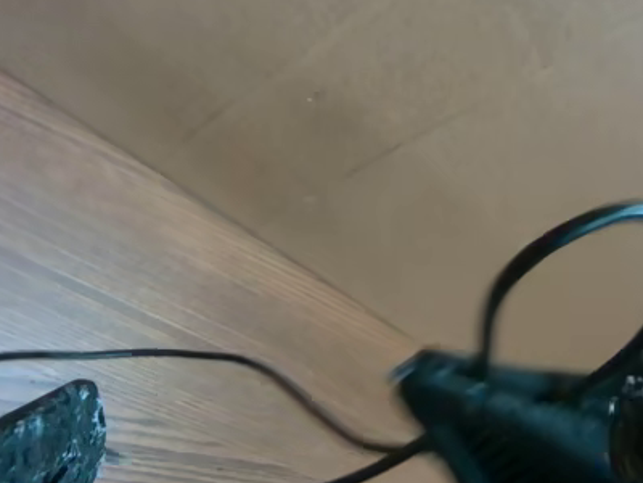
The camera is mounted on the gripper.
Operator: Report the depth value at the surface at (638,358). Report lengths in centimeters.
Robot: 19.1 centimeters.
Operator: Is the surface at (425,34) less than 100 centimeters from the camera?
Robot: Yes.
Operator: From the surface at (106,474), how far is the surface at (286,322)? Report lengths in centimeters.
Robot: 27.1 centimeters.
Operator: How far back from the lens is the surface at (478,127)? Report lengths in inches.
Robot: 19.6 inches.
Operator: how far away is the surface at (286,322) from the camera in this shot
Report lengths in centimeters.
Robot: 69.1 centimeters.
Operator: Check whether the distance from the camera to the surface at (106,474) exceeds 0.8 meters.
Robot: No.
